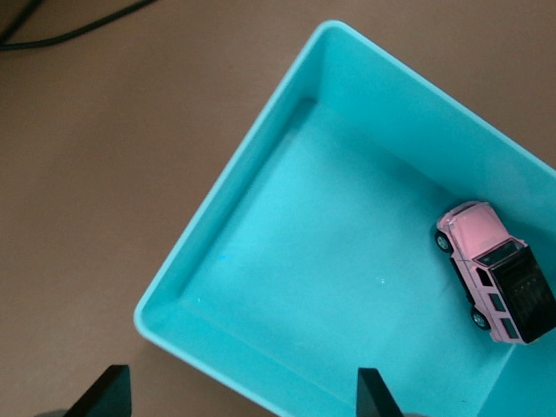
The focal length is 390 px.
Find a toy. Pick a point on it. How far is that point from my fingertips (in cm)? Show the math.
Where the fingertips would meet: pixel (247, 376), depth ≈ 16.4 cm
Toy: pixel (508, 293), depth ≈ 27.2 cm
Forward = object depth - fingertip depth = 27.2 - 16.4 = 10.8 cm
Right of the fingertips ≈ 17.8 cm
Down from the fingertips ≈ -1.9 cm
Total distance = √(forward² + right² + down²) = √(10.8² + 17.8² + (-1.9)²) = 20.9 cm
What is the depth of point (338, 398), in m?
0.309
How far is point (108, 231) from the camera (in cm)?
30.3
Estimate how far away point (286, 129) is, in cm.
30.9
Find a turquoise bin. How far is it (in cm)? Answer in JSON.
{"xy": [306, 274], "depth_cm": 31.3}
